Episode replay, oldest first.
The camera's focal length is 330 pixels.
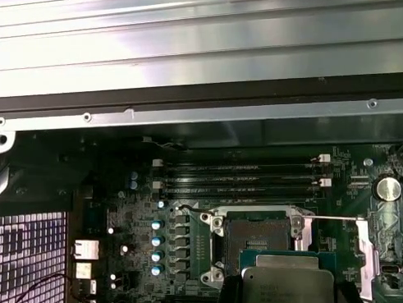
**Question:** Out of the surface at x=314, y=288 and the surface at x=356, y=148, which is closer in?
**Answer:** The surface at x=314, y=288

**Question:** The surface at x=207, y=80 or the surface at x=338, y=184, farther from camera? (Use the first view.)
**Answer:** The surface at x=207, y=80

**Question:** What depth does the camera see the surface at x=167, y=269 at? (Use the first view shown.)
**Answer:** 12 inches

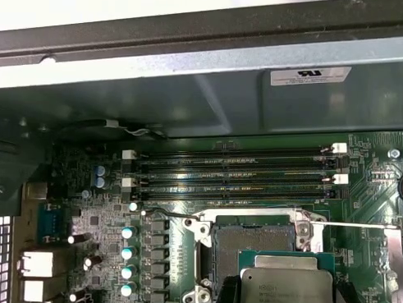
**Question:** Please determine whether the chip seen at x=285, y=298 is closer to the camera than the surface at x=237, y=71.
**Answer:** No

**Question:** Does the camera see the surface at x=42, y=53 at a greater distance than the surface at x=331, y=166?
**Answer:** No

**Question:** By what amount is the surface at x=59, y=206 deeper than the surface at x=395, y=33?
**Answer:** 7 inches

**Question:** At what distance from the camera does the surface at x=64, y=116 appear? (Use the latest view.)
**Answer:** 8 inches

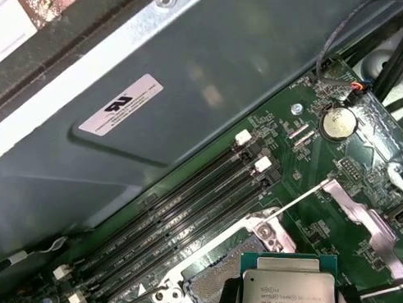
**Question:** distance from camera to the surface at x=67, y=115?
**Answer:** 4 inches

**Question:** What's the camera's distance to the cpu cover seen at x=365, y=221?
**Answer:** 6 inches

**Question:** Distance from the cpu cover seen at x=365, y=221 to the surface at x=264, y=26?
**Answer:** 4 inches

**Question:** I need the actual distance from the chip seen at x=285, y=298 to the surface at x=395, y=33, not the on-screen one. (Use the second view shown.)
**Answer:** 4 inches

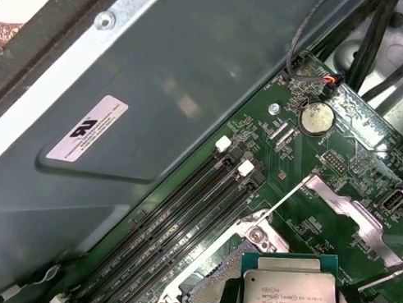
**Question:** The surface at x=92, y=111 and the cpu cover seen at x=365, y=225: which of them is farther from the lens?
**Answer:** The cpu cover seen at x=365, y=225

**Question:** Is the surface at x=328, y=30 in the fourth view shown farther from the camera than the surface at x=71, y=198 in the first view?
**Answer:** No

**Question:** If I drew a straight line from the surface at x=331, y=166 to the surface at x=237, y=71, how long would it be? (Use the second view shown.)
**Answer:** 6 inches

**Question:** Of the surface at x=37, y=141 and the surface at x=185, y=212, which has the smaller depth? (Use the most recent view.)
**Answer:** The surface at x=37, y=141

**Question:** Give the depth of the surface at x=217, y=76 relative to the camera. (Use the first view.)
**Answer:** 13 inches

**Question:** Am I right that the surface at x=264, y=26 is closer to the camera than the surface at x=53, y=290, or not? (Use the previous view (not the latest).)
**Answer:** Yes

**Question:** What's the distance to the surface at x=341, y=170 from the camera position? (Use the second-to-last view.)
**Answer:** 8 inches

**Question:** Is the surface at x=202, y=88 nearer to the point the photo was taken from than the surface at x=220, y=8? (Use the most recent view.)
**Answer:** No

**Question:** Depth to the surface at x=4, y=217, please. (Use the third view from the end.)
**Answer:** 9 inches

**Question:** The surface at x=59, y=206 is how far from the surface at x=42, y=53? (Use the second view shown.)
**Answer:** 7 inches

